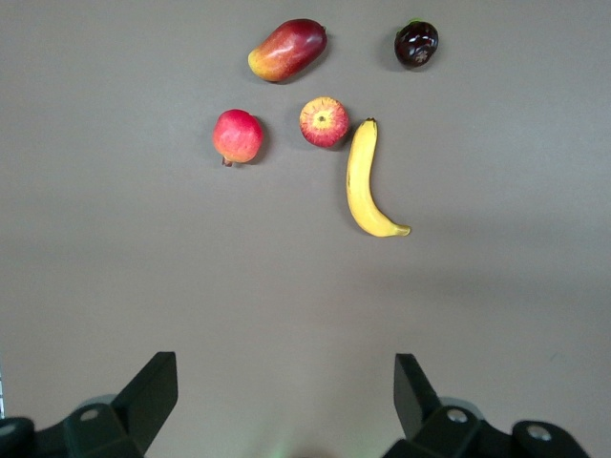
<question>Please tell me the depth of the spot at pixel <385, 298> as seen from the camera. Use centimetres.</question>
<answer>Maybe 63.4 cm.</answer>
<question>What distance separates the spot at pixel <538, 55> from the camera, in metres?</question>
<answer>Looks like 0.544 m.</answer>
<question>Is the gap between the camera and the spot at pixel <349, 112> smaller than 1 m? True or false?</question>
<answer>True.</answer>
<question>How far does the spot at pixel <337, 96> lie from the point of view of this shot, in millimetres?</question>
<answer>Close to 586 mm.</answer>
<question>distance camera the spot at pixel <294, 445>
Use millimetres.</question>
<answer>That's 702 mm.</answer>
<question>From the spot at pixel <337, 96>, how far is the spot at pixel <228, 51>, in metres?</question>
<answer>Around 0.190 m.</answer>
